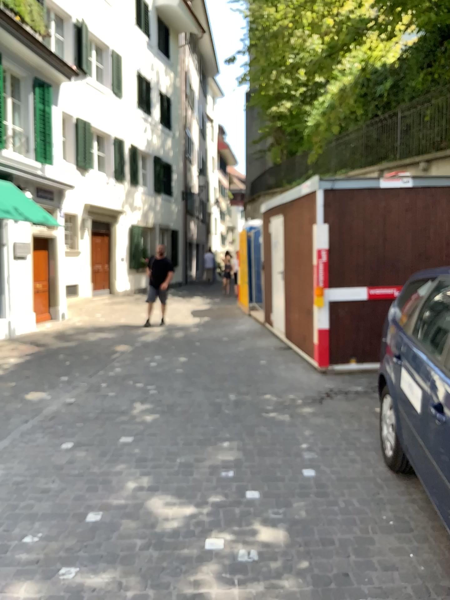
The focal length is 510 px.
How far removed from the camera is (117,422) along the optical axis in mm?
4730

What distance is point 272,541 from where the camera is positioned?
2.77 m

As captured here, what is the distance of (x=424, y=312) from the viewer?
3.15 meters

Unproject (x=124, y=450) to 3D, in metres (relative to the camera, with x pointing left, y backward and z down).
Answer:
(0.82, -4.09, 1.22)

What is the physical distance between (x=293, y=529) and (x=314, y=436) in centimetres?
144

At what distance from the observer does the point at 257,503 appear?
3.18 m

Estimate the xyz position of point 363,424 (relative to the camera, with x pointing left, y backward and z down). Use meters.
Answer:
(-1.21, -4.47, 1.11)

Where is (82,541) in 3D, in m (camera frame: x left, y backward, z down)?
(0.80, -2.84, 1.36)

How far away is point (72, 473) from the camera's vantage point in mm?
3703

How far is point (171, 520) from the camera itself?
302 centimetres

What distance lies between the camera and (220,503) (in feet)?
10.5

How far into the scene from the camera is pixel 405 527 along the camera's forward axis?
2.86 meters

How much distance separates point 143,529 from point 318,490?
45.8 inches

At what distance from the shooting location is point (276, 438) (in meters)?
4.26
